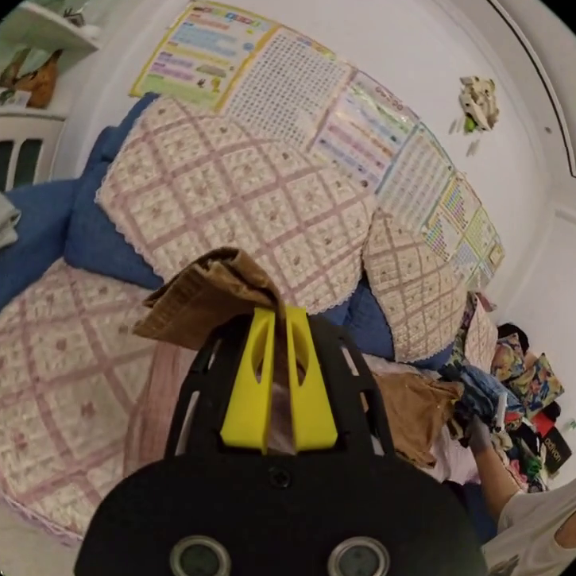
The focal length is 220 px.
Measured from the camera, pixel 369,246 sits behind pixel 306,211 by 0.30m.
Measured from the camera, pixel 473,263 sits behind pixel 466,385 by 1.35m.
Measured from the camera, pixel 438,339 sits behind pixel 161,358 by 1.14m.
From where the picture was taken, pixel 397,156 is about 1.91m away.
Straight-line distance, pixel 473,263 to pixel 306,211: 3.19m.
In the real scene, pixel 161,358 and pixel 438,339 are separated by 2.36m, point to point.
